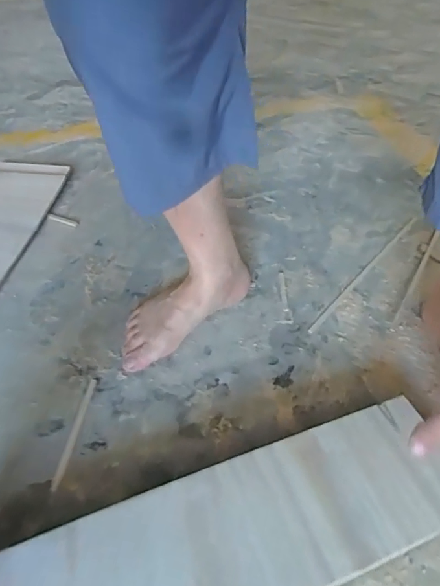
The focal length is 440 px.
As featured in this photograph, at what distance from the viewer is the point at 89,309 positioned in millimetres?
739

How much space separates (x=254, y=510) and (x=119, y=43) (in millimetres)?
469

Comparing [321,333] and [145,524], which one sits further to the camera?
[321,333]

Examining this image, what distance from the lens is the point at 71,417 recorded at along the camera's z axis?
0.606 m

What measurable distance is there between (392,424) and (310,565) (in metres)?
0.192

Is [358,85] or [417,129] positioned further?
[358,85]

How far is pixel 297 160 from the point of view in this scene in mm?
1051

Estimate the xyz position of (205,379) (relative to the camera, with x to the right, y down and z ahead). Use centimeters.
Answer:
(-2.2, 12.7, 64.6)

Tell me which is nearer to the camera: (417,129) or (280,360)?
(280,360)

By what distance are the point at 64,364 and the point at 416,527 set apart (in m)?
0.504

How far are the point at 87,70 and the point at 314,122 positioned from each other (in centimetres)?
92.0

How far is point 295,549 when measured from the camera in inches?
17.33

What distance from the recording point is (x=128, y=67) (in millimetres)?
375

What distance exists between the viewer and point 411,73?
138.0cm

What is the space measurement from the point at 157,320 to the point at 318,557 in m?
0.376

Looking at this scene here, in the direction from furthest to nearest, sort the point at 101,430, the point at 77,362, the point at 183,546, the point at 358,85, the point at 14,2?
1. the point at 14,2
2. the point at 358,85
3. the point at 77,362
4. the point at 101,430
5. the point at 183,546

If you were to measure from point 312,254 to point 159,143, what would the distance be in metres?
0.470

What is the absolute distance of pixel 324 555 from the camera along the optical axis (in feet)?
1.424

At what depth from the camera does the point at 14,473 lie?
1.825 feet

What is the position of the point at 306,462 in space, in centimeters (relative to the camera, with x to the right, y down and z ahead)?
(9.6, 18.9, 49.5)

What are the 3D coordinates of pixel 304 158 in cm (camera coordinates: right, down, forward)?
(20.6, -32.9, 105.6)

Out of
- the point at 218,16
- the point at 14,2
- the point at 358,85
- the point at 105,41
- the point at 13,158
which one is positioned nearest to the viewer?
the point at 105,41

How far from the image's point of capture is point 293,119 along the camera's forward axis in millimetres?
1207
